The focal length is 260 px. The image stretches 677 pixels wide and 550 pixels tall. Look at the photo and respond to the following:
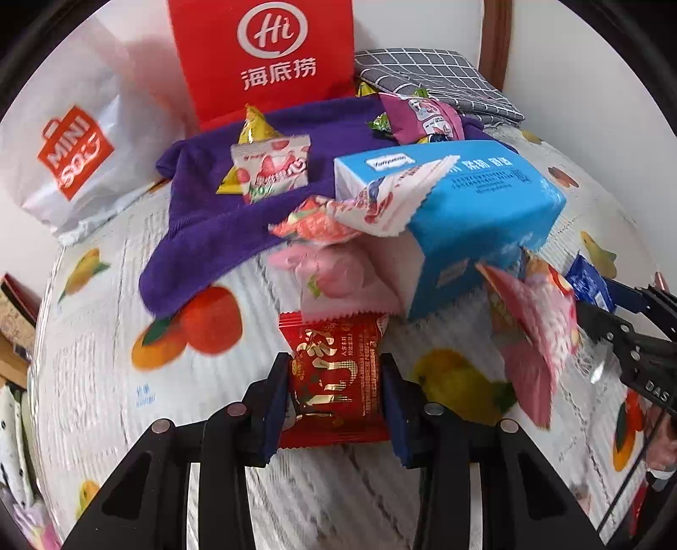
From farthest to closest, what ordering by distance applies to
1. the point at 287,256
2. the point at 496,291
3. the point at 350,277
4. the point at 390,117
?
the point at 390,117, the point at 287,256, the point at 350,277, the point at 496,291

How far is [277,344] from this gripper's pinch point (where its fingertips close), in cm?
3.2

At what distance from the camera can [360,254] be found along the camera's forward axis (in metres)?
0.13

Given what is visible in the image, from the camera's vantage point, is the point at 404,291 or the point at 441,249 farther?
the point at 404,291

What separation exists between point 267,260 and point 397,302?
9.2cm

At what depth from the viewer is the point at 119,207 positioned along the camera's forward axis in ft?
0.79

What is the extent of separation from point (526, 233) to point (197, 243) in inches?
8.15

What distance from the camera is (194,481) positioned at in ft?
0.31

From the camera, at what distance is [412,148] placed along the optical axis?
0.14 metres

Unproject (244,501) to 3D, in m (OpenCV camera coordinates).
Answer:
(-0.022, 0.051, 0.046)

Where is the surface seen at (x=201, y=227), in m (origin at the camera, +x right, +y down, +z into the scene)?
(-0.081, -0.041, 0.143)

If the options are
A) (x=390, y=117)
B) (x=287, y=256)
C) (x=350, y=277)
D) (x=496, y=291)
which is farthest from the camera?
(x=390, y=117)

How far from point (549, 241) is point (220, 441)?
0.27 meters

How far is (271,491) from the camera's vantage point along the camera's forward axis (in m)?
0.09

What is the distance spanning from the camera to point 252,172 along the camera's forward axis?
179mm

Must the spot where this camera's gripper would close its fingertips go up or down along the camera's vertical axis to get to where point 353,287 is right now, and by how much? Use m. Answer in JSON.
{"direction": "up", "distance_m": 0.038}

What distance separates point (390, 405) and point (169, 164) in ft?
1.06

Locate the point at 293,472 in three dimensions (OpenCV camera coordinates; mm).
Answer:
(-18, 83, 100)

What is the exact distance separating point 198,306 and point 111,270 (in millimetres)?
128

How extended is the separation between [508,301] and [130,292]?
0.25m

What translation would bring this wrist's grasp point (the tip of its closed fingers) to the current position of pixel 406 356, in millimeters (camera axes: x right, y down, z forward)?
(39, -2, 0)

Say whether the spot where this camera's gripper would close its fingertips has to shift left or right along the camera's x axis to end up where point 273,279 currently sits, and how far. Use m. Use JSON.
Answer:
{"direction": "left", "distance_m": 0.038}

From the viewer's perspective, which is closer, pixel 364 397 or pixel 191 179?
pixel 364 397

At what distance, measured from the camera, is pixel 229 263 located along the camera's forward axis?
0.542ft

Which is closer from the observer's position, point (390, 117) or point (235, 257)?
point (235, 257)

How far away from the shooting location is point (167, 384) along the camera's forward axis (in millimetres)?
123

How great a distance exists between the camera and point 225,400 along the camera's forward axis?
0.12 meters
